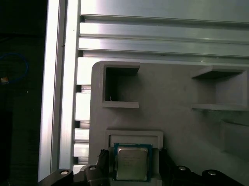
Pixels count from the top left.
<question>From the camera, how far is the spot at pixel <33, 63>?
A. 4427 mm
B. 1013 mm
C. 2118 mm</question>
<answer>B</answer>
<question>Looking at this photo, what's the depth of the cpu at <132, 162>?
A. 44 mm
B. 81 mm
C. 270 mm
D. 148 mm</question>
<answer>D</answer>
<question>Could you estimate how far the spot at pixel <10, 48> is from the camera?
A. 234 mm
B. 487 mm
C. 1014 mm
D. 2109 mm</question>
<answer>C</answer>
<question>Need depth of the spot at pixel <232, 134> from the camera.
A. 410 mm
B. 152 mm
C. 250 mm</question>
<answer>B</answer>
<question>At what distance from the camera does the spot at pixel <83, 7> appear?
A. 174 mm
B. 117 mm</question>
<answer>A</answer>
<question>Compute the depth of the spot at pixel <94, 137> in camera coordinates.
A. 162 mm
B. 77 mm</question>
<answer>A</answer>
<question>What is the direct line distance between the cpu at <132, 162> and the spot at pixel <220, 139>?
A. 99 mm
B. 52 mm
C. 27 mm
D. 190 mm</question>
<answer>A</answer>
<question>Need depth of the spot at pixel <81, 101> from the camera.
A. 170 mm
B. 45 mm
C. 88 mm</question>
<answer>A</answer>
